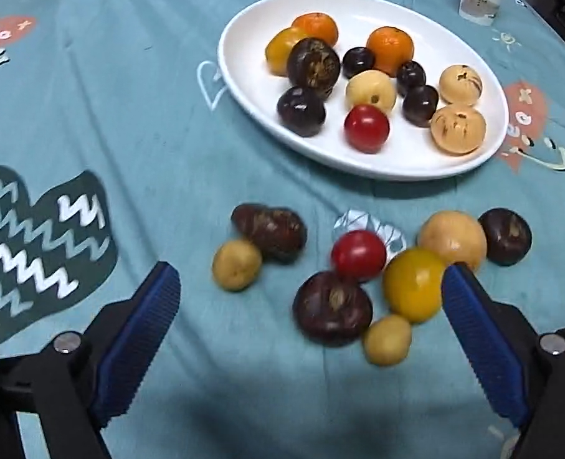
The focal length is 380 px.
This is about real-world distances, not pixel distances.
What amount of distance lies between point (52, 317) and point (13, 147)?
0.479 feet

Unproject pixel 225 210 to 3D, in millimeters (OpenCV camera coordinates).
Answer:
(-36, -11, 242)

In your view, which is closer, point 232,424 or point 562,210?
point 232,424

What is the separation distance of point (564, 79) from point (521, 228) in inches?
11.26

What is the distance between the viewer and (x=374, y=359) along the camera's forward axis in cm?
19.2

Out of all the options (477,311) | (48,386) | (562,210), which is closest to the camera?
(48,386)

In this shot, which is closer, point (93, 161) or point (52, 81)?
point (93, 161)

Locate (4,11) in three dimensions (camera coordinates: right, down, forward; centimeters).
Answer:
(-37.0, -25.5, 33.7)

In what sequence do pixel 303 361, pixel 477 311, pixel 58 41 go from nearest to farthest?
pixel 477 311, pixel 303 361, pixel 58 41

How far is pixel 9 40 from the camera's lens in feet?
1.021

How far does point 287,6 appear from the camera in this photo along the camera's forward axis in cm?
33.4

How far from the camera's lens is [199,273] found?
218 millimetres

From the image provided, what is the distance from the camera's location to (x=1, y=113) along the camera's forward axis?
257 millimetres

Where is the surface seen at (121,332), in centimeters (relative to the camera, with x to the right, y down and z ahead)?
(-3.8, 2.6, 8.5)

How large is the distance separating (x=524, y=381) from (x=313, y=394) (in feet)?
0.453

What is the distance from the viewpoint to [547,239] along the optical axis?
0.812 feet

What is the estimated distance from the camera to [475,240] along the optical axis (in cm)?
21.3

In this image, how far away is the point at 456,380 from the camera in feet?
0.638

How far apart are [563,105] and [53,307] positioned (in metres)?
0.499

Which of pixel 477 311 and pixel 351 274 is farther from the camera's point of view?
pixel 351 274

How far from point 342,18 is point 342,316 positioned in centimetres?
31.3

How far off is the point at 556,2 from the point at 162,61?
1334 mm

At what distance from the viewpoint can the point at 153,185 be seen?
0.244m
